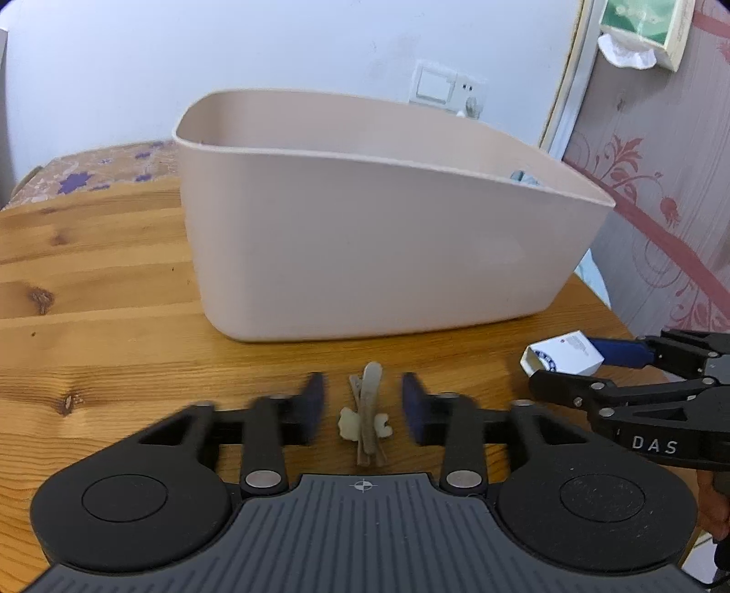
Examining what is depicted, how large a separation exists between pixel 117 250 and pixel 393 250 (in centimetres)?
23.5

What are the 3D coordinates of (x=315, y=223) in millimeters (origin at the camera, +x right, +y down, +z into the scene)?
(-20, -30, 134)

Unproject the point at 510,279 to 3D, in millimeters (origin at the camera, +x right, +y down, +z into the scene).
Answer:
(90, -12, 195)

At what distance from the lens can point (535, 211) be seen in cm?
15.2

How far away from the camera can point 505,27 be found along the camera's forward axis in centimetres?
49.0

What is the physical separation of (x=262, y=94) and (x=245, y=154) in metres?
0.182

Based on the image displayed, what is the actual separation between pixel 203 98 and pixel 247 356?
0.187 m

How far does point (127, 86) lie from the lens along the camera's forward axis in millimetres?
372

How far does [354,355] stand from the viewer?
0.664 feet

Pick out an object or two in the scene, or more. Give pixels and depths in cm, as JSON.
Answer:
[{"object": "wooden table", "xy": [91, 346], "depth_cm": 16.0}, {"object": "big beige bin", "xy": [365, 236], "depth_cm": 14.5}]

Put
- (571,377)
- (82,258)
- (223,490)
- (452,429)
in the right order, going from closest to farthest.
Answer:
1. (223,490)
2. (452,429)
3. (571,377)
4. (82,258)

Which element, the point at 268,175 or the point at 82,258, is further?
the point at 82,258

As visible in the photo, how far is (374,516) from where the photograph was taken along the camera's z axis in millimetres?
51

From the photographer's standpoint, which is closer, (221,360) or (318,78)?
(221,360)

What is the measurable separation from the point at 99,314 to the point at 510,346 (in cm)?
29.5

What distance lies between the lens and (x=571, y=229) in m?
0.175

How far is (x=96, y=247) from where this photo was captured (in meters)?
0.228

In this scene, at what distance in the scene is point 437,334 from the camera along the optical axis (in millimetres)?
229
